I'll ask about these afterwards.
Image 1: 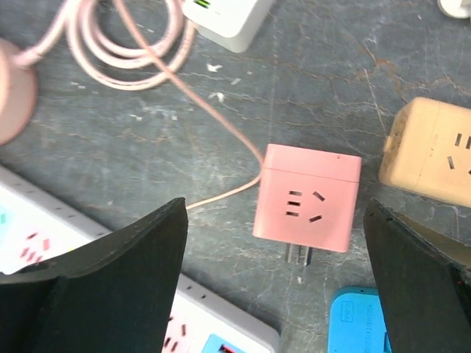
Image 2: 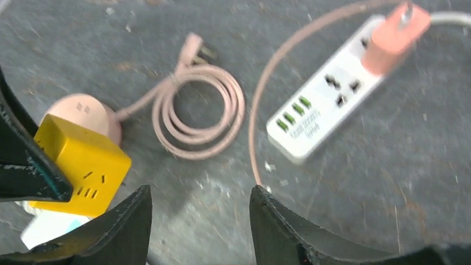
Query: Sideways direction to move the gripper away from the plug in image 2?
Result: left
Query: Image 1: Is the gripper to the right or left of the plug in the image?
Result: left
